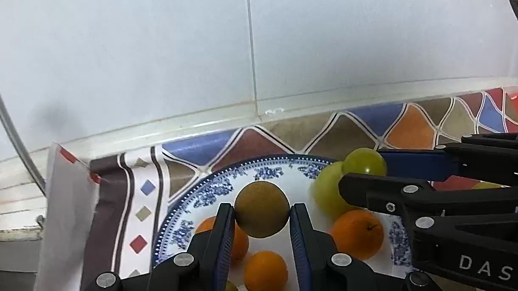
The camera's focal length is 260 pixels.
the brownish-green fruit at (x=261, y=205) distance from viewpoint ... 11 centimetres
